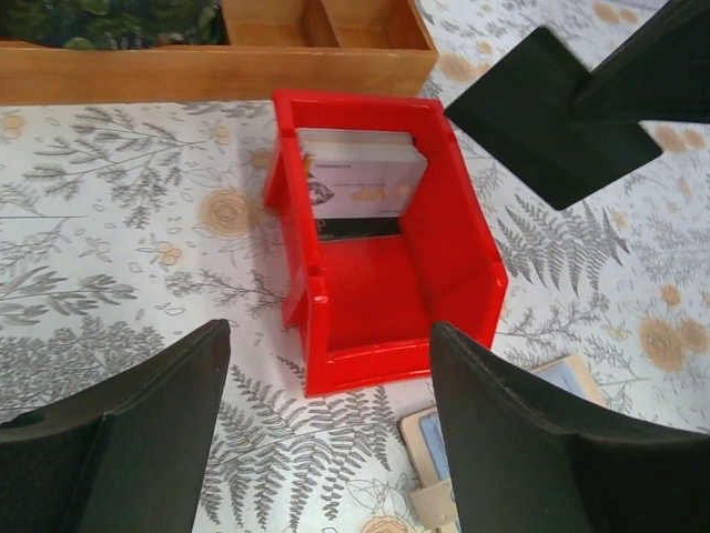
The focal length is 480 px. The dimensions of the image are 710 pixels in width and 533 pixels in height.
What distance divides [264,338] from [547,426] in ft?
0.817

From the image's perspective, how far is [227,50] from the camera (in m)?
0.336

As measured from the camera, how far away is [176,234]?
1.038 feet

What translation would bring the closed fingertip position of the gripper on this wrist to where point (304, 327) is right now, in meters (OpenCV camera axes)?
(-0.025, 0.019, 0.157)

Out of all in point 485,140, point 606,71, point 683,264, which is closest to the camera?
point 606,71

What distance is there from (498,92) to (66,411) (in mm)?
198

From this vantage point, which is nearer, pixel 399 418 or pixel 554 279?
pixel 399 418

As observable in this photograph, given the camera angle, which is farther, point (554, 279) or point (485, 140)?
point (554, 279)

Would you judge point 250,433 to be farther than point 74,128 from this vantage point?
No

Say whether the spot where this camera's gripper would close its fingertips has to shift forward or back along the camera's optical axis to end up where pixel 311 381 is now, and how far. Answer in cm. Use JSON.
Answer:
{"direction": "forward", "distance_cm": 11.5}

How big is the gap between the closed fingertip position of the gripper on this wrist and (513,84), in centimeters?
13.4

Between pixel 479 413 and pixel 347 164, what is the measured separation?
24.0 centimetres

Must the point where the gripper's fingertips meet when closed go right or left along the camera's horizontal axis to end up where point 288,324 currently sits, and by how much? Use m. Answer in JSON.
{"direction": "left", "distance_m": 0.035}

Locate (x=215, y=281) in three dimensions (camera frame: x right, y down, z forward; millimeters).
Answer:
(-92, 10, 311)

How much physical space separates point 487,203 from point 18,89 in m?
0.362

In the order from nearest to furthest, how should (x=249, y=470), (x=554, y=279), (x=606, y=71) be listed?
1. (x=606, y=71)
2. (x=249, y=470)
3. (x=554, y=279)

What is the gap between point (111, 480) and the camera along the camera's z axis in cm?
7.1

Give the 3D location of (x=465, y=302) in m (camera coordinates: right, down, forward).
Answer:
(0.071, 0.023, 0.310)

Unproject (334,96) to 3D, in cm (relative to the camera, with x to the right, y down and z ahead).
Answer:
(-1.4, -11.0, 30.8)

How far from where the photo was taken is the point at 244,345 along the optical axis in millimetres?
298

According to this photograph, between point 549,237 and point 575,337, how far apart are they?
0.296ft

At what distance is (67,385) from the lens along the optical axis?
25.8 centimetres

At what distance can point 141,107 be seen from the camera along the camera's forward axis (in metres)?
0.351

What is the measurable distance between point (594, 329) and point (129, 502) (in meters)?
0.391

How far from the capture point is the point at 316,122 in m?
0.314

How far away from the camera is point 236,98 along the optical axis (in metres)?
0.379

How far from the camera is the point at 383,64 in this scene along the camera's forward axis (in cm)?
39.5
